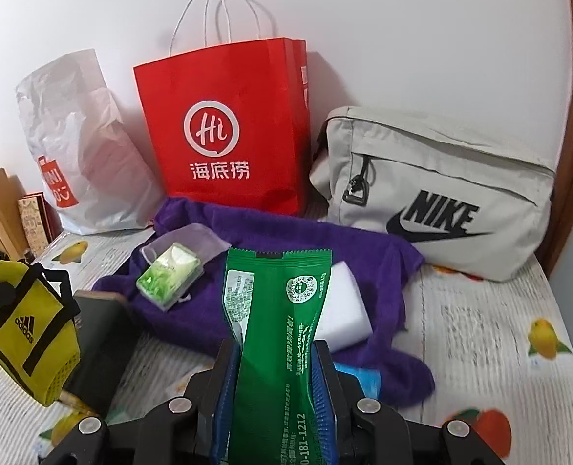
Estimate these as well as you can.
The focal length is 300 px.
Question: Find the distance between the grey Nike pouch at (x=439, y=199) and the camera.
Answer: ~12.9 in.

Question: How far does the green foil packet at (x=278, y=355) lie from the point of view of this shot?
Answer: ~4.3 in.

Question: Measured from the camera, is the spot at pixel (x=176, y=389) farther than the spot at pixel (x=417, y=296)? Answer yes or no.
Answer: No.

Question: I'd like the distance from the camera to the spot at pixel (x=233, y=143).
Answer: ~15.7 in.

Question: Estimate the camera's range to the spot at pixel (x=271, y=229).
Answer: ~16.4 in.

